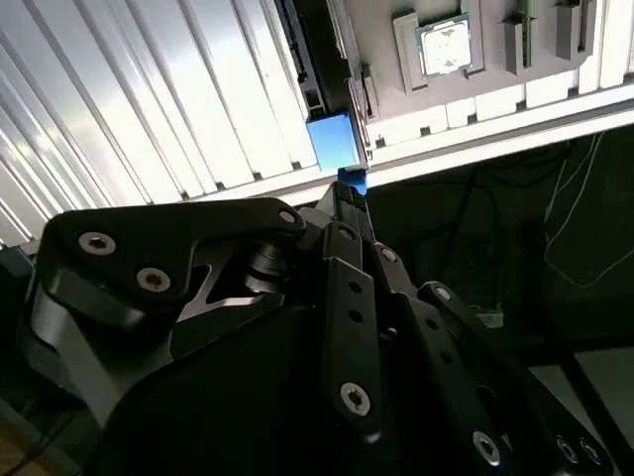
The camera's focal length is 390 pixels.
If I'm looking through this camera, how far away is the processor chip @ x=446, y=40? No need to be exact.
about 28 cm
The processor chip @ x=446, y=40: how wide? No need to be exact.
about 4 cm
